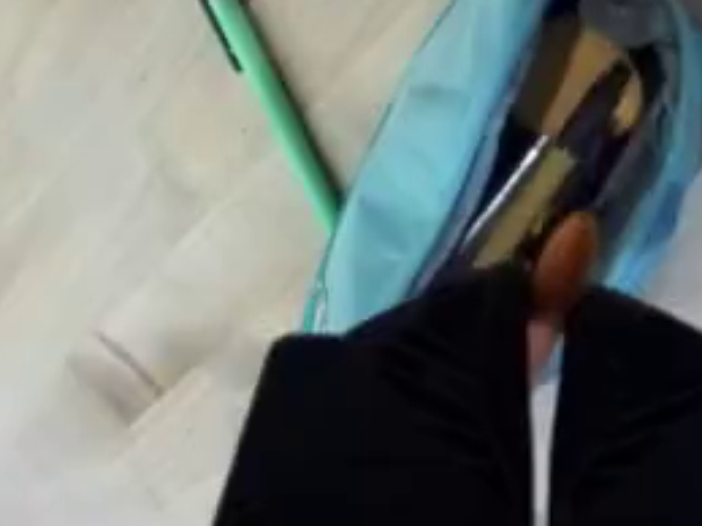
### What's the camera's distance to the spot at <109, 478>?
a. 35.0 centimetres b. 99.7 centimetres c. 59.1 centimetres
c.

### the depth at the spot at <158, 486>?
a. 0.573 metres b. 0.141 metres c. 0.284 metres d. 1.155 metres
a.

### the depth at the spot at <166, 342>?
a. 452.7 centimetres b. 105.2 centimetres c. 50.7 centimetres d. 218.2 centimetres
c.

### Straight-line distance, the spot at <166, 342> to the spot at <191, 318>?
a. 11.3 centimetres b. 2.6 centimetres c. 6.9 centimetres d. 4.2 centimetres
b.

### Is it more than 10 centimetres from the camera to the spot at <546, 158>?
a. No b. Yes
b.

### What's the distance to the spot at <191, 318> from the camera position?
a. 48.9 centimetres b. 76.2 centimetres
a.

